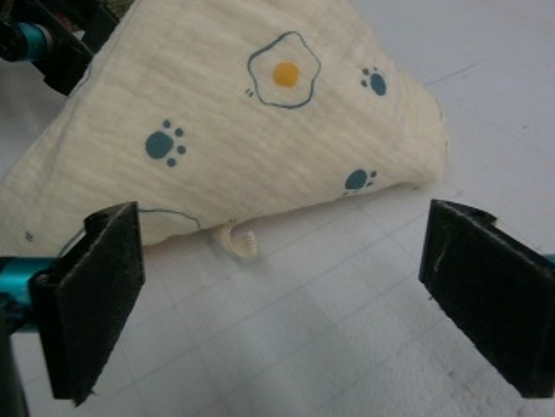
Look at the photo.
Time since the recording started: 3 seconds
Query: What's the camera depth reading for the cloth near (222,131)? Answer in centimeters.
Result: 14.2 cm
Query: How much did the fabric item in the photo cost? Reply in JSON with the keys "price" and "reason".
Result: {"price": null, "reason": "The photo doesn't show what it cost, so I can't tell."}
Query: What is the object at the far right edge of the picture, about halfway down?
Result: It is a black gripper finger.
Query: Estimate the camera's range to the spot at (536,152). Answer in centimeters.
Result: 21.3 cm
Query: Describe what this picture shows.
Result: A cream cloth printed with paw prints and a fried egg lies on a pale surface marked with faint lines, with two black gripper fingers in the foreground.
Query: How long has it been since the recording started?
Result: It has been 3 seconds since the recording started.
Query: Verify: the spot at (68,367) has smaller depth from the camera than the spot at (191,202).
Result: yes
